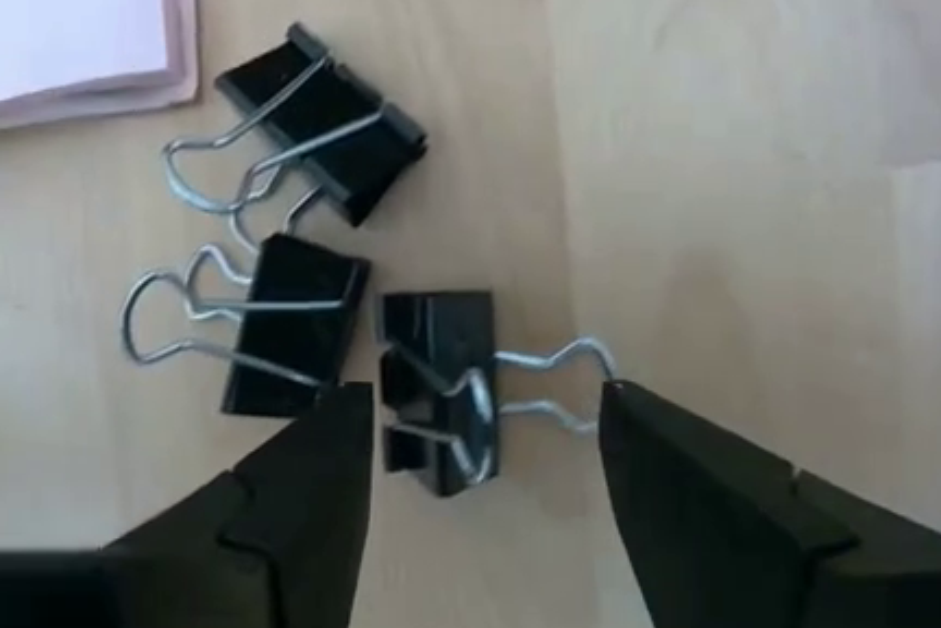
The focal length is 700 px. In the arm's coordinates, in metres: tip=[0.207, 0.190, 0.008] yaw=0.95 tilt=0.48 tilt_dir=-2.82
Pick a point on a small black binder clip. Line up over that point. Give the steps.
Small black binder clip: pixel (295, 317)
Going straight down, the gripper lands at: (497, 395)
Gap right in the image ≈ -0.037 m
Gap up in the image ≈ 0.012 m
Image right, in the arm's axes = (cos(yaw), sin(yaw)) = (cos(0.95), sin(0.95)) = (0.582, 0.813)
Image up, in the arm's axes = (-sin(yaw), cos(yaw)) = (-0.813, 0.582)
Move = gap right * image right + gap up * image up = -0.037 * (0.582, 0.813) + 0.012 * (-0.813, 0.582) = (-0.031, -0.023) m
Goal = tip + move = (0.207, 0.190) + (-0.031, -0.023) = (0.176, 0.167) m
Distance to move = sqrt((-0.031)^2 + (-0.023)^2) = 0.039 m
Already lined up (within 0.02 m)? 0.039 >= 0.02, so no
